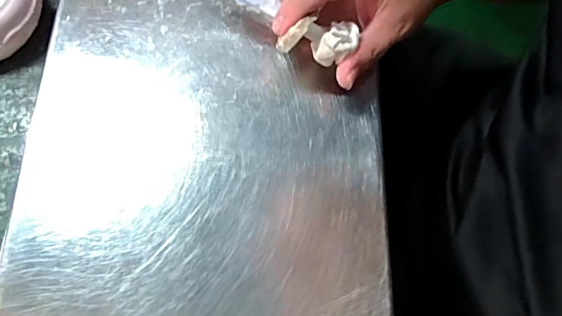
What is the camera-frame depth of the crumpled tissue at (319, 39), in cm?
30.9
